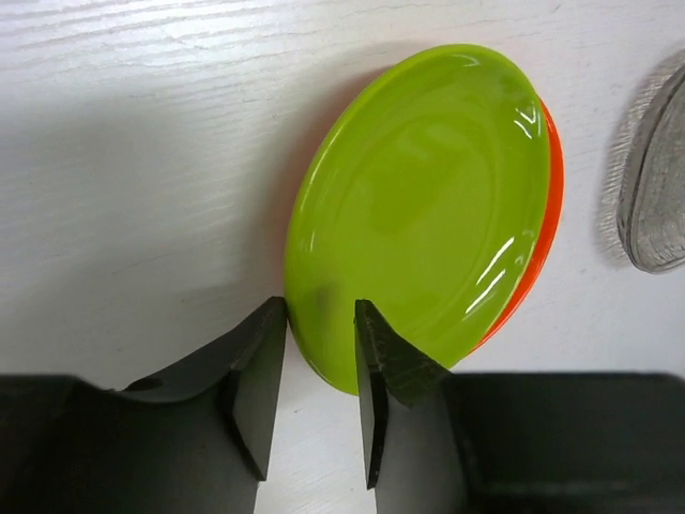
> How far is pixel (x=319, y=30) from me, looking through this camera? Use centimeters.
14.9 centimetres.
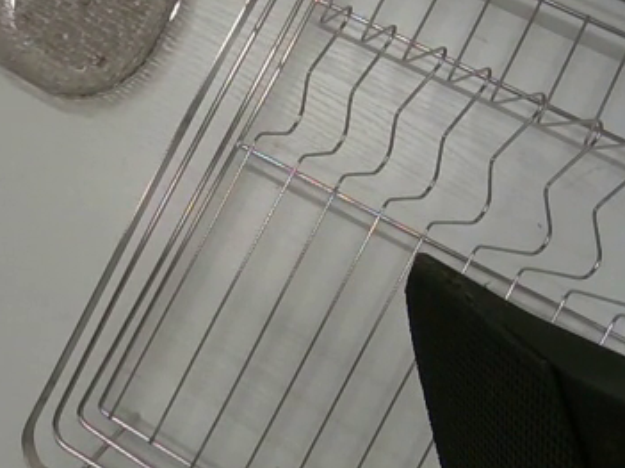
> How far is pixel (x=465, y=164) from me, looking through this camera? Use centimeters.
46.6 centimetres.
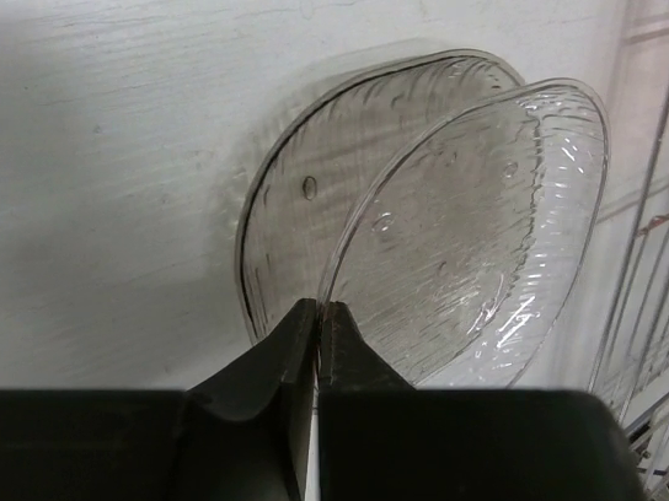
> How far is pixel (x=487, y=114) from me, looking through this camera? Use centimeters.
20.1 centimetres.
